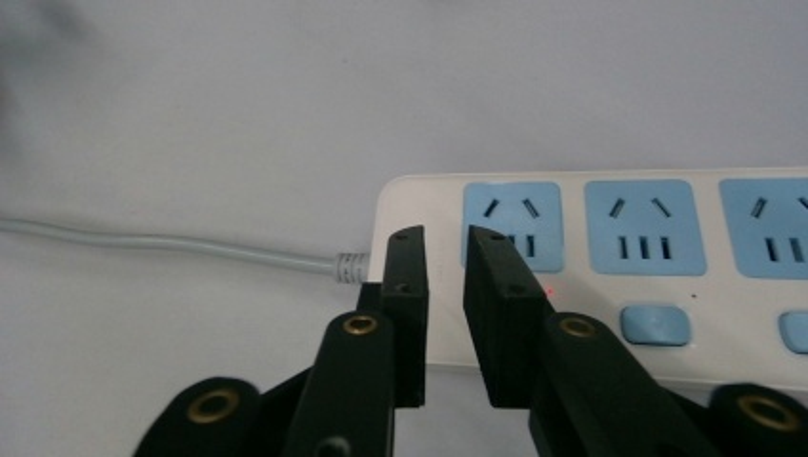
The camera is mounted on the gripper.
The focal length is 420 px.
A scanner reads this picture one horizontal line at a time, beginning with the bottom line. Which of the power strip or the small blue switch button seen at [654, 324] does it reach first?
the small blue switch button
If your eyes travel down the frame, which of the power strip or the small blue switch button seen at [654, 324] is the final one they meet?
the small blue switch button
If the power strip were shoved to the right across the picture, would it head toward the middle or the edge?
the edge
